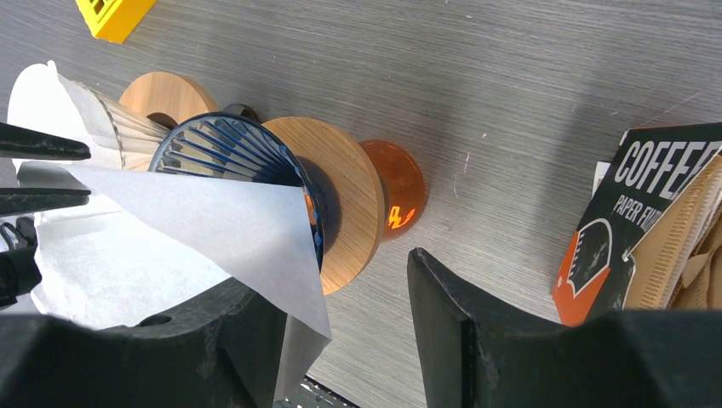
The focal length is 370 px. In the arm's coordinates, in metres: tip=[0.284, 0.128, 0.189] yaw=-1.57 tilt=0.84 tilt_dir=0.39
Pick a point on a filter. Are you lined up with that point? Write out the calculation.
Filter: at (219, 146)
Spot straight below the gripper: (379, 237)
Gap right in the picture: about -0.064 m
Gap up in the picture: about 0.044 m
Picture right, in the arm's axes = (cos(yaw), sin(yaw)) = (cos(-1.57), sin(-1.57)) = (0.001, -1.000)
Picture up, in the arm's axes = (-sin(yaw), cos(yaw)) = (1.000, 0.001)
Move = gap right * picture right + gap up * picture up = -0.064 * (0.001, -1.000) + 0.044 * (1.000, 0.001) = (0.044, 0.064) m
New position = tip + move = (0.284, 0.128) + (0.044, 0.064) = (0.328, 0.192) m
Length of the move = sqrt(0.044^2 + 0.064^2) = 0.078 m
Lined up (within 0.02 m)? 0.078 >= 0.02, so no
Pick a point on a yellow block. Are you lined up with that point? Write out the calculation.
Yellow block: at (111, 27)
Spot straight below the gripper: (379, 237)
Gap right in the picture: about -0.349 m
Gap up in the picture: about 0.185 m
Picture right, in the arm's axes = (cos(yaw), sin(yaw)) = (cos(-1.57), sin(-1.57)) = (0.001, -1.000)
Picture up, in the arm's axes = (-sin(yaw), cos(yaw)) = (1.000, 0.001)
Move = gap right * picture right + gap up * picture up = -0.349 * (0.001, -1.000) + 0.185 * (1.000, 0.001) = (0.185, 0.349) m
New position = tip + move = (0.284, 0.128) + (0.185, 0.349) = (0.469, 0.477) m
Length of the move = sqrt(0.185^2 + 0.349^2) = 0.395 m
Lined up (within 0.02 m)? 0.395 >= 0.02, so no
